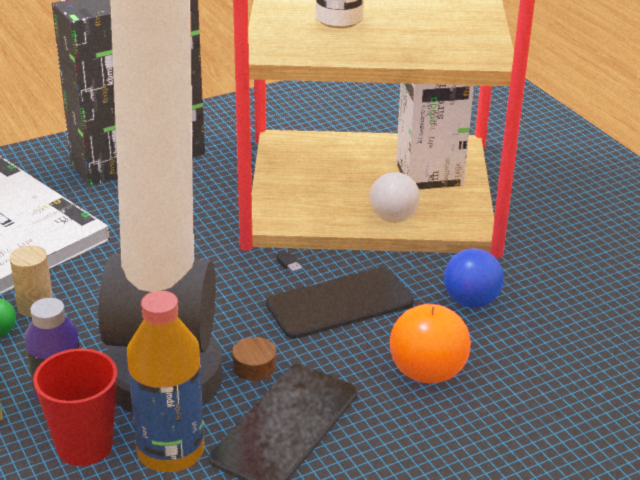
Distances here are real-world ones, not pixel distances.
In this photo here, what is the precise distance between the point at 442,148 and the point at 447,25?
0.16 meters

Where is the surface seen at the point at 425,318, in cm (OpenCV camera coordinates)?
(10.1, 7.5, 115.7)

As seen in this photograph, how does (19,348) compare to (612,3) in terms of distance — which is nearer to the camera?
(19,348)

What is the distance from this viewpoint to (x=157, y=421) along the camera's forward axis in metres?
1.05

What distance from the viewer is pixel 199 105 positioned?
4.917 ft

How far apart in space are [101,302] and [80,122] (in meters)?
0.40

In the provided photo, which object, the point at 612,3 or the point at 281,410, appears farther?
the point at 612,3

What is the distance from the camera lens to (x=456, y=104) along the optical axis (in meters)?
1.39

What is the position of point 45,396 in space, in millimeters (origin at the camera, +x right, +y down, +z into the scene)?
(-236, 134, 1037)

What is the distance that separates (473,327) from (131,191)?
1.340 ft

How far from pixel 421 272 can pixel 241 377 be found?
262mm

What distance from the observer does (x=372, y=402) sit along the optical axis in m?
1.16

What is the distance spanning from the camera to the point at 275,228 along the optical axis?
1.38 metres

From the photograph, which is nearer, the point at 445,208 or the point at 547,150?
the point at 445,208

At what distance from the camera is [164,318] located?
3.299 feet

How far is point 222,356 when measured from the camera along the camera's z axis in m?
1.22

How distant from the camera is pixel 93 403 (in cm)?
104.0
